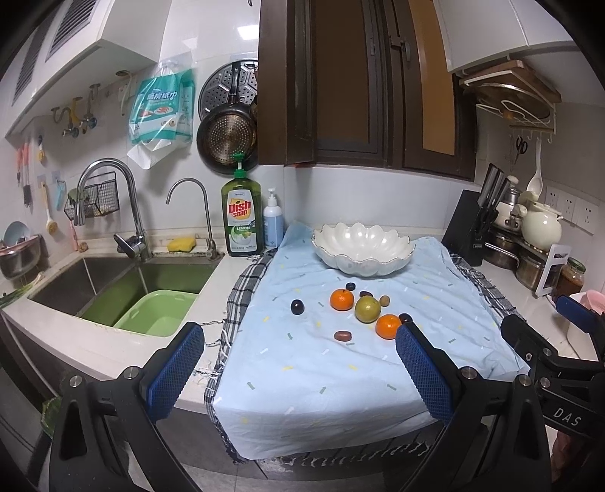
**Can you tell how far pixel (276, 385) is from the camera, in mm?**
281

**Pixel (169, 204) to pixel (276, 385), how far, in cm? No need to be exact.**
71

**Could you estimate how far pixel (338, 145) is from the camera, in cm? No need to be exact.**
78

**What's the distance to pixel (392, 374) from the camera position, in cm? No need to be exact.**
28

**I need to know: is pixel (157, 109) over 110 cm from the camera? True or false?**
false

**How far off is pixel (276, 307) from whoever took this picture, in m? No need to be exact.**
0.44

